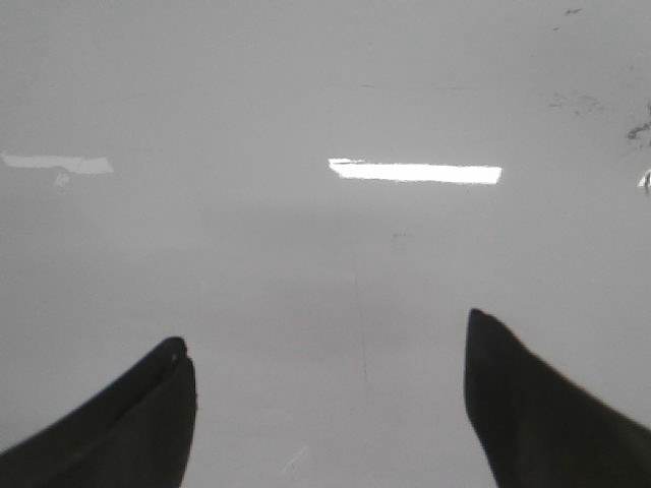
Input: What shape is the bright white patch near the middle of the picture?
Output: A long, thin strip
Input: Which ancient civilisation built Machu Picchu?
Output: Machu Picchu was built by the Inca.
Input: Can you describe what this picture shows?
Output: Two dark gripper fingers reach in from the bottom corners in front of a plain grey surface with bright white streaks and some dark marks.
Input: Measured only along the gripper's pointing direction, how far away from the fingertips is the spot near column 326, row 255?
Output: Close to 0.218 meters.
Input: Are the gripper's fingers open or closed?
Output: The gripper's fingers are open, with a gap between them.
